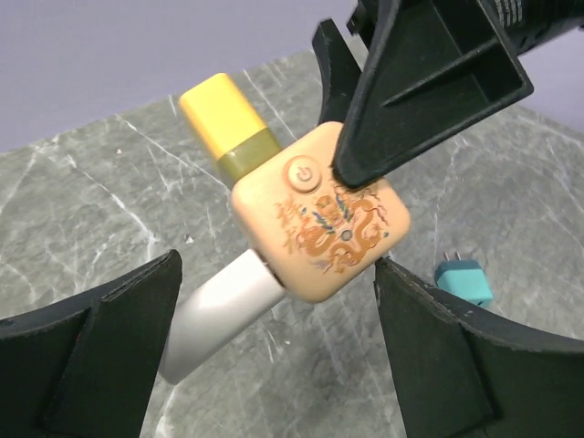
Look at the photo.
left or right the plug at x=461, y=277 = right
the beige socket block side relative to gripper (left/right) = right
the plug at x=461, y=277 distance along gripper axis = 10 cm
